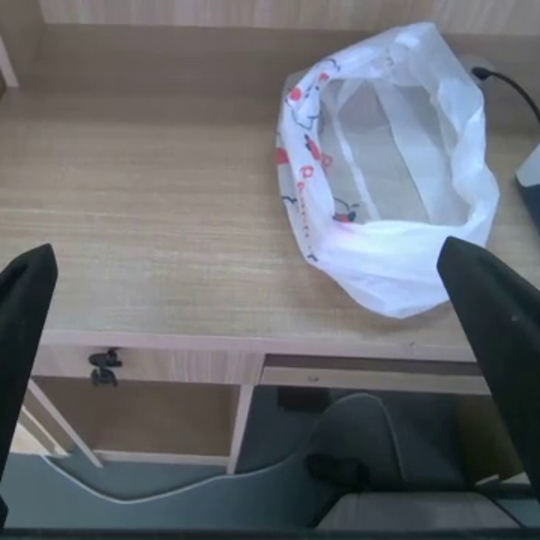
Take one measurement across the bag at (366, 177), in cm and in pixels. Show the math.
Real span: about 20.9 cm
Edge pixels: (280, 192), (483, 158)
Apparent span = sqrt((483 - 280)^2 + (192 - 158)^2) = 206 px
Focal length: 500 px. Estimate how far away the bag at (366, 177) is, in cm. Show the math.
Depth = focal length * real span / apparent span = 500 * 20.9 / 206 = 50.7 cm
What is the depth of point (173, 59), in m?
0.648
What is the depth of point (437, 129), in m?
0.556
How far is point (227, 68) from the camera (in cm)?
63.9
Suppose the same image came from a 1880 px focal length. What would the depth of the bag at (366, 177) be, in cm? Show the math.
Depth = focal length * real span / apparent span = 1880 * 20.9 / 206 = 190.7 cm
